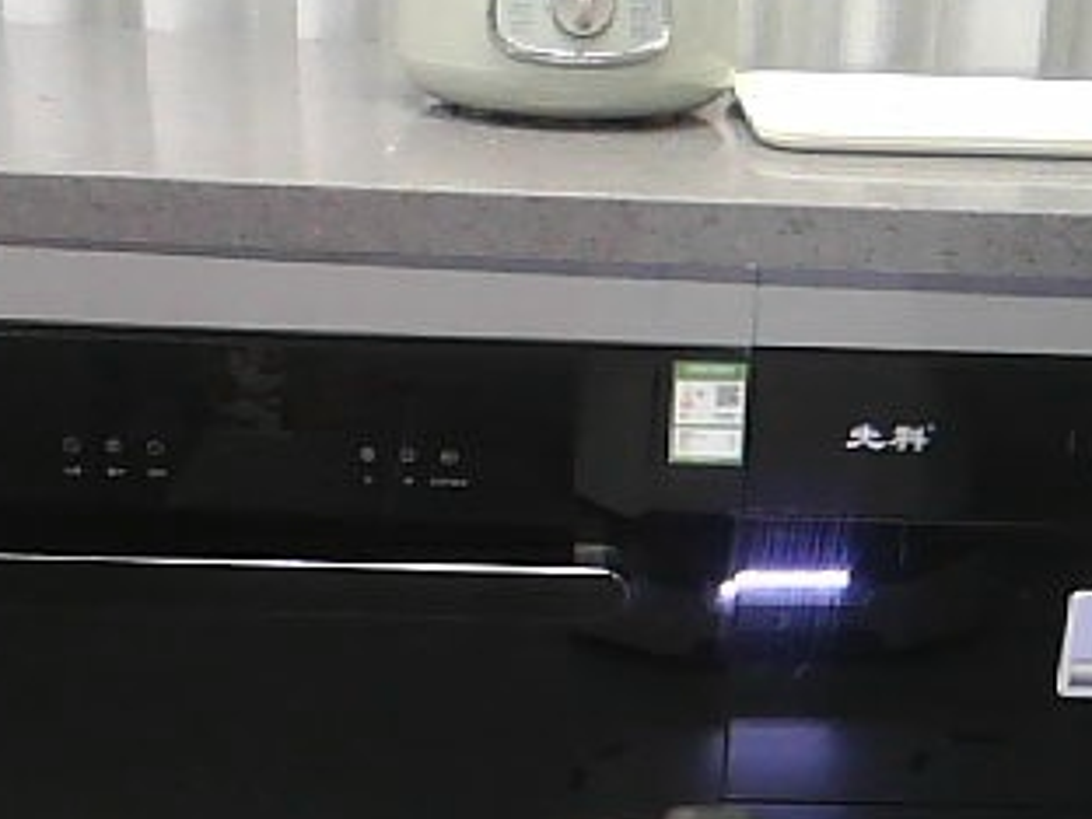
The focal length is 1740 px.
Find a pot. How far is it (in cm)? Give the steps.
Pixel: (544, 8)
Opposite edges: (400, 8), (736, 8)
Size in the image = 736 - 400 = 336 px
True size: about 22.7 cm
Depth = focal length * true size / size in the image = 1740 * 22.7 / 336 = 117.6 cm
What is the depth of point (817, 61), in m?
1.608
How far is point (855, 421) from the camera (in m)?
1.041
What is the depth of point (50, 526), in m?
1.045
